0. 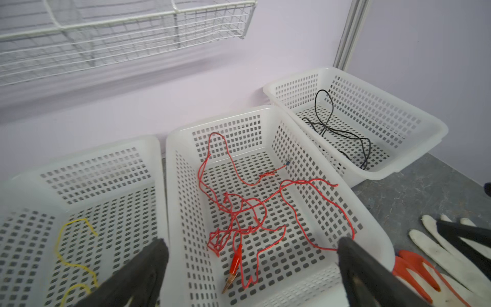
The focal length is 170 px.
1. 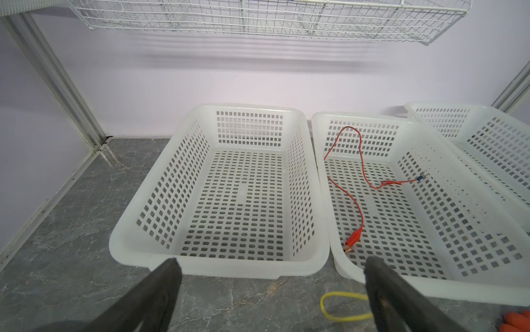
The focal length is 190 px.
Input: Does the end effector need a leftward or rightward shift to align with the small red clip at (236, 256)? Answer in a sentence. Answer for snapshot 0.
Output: Pretty sure it's left.
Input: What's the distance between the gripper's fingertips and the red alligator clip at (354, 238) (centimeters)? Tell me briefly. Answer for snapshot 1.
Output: Approximately 28.4 centimetres.
